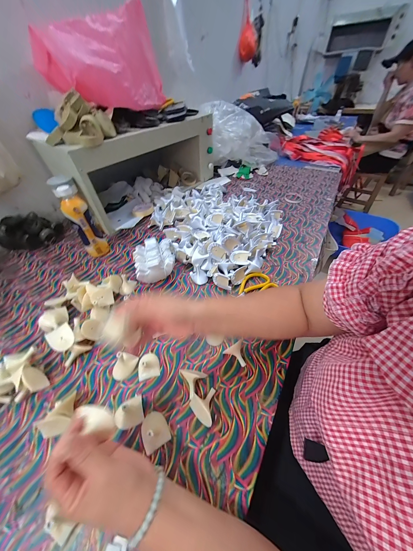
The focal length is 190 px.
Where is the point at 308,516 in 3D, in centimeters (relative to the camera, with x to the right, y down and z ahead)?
(17.3, 40.9, 31.8)

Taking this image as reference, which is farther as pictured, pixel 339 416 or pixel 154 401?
pixel 154 401

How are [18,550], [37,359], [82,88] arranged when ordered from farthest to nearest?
[82,88], [37,359], [18,550]

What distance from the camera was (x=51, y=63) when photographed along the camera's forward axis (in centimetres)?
55.5

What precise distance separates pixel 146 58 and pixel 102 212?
56.3 centimetres

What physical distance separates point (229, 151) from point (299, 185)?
0.415m

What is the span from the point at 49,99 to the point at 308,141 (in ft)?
4.627

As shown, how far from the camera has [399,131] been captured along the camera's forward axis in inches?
52.71

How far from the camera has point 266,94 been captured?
1.215 m

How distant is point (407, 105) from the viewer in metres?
1.293

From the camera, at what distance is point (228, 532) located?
0.703ft

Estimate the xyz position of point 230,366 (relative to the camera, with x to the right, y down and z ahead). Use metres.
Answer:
(0.050, 0.185, 0.381)

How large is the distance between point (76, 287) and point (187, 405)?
1.241ft

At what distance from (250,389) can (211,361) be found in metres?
0.088

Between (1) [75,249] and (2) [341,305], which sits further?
(1) [75,249]

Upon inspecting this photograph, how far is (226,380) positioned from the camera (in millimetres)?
364

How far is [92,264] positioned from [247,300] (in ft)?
1.749

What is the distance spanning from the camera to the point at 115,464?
8.56 inches

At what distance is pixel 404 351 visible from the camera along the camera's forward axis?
0.157 metres

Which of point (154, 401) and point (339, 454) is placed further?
point (154, 401)

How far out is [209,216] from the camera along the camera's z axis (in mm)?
635

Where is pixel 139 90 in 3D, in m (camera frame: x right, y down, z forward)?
(-0.237, -0.653, 0.663)

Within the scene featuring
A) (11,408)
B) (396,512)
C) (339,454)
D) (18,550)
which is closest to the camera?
(396,512)
